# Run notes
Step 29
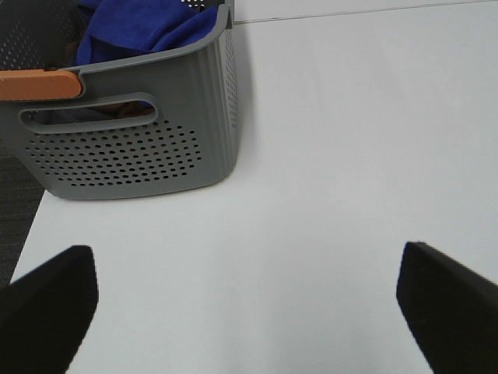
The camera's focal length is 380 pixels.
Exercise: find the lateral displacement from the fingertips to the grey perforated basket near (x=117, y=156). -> I'd say 5.0 in left.
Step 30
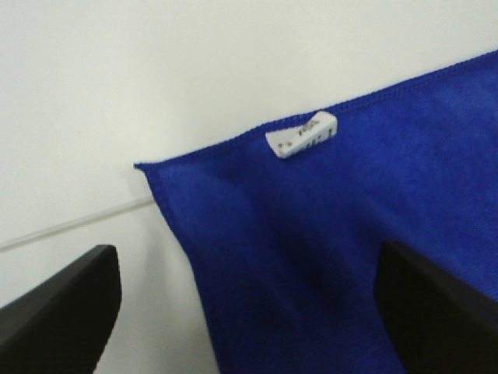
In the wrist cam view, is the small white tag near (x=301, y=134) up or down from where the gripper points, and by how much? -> 1.0 in up.
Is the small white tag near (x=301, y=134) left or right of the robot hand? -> Right, I think.
